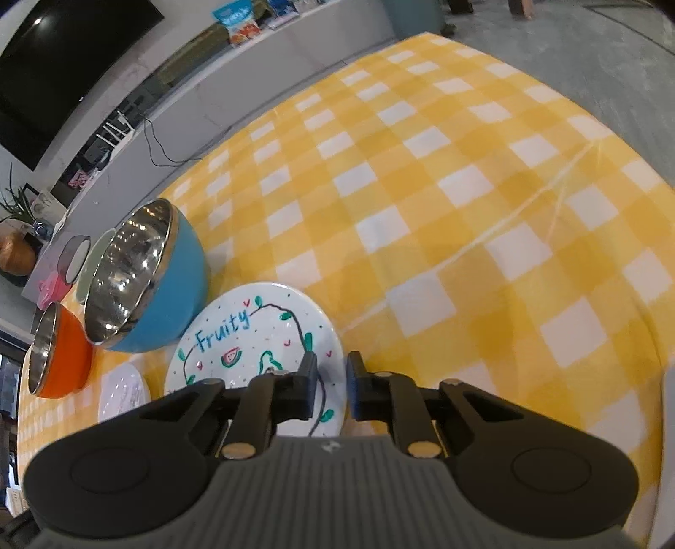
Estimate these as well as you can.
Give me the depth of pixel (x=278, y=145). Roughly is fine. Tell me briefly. The range from the camera to pixel (x=278, y=145) is 0.31 m.
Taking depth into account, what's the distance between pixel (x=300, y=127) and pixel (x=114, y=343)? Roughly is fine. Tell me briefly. In the real scene, pixel (x=300, y=127) and pixel (x=114, y=343) are separated by 0.27 m, point to point.
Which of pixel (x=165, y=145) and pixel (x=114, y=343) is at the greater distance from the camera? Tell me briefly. Comparing how far pixel (x=165, y=145) and pixel (x=114, y=343) are from the camera, the farther is pixel (x=165, y=145).
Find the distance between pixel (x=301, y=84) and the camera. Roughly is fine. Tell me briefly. From the lens, pixel (x=301, y=84) is about 1.27 m away.
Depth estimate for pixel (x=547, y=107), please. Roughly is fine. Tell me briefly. The camera sees pixel (x=547, y=107) at a depth of 0.19 m.
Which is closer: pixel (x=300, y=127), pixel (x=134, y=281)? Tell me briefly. Comparing how far pixel (x=300, y=127) and pixel (x=134, y=281) are from the camera, the nearer is pixel (x=134, y=281).
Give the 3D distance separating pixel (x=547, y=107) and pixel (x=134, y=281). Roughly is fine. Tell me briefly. In the real scene, pixel (x=547, y=107) and pixel (x=134, y=281) are separated by 0.39 m, point to point.
